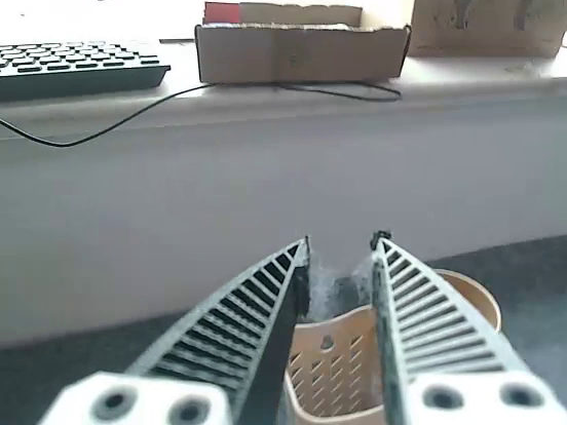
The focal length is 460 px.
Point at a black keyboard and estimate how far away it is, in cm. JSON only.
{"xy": [72, 68], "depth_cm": 37.6}
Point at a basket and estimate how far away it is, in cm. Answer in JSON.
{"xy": [334, 374], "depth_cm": 35.6}
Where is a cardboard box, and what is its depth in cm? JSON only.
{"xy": [284, 50], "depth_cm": 39.6}
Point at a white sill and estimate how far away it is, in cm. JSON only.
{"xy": [444, 83], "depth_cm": 44.9}
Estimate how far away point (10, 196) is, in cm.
42.3
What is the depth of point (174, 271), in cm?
51.1
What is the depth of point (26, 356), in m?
0.49
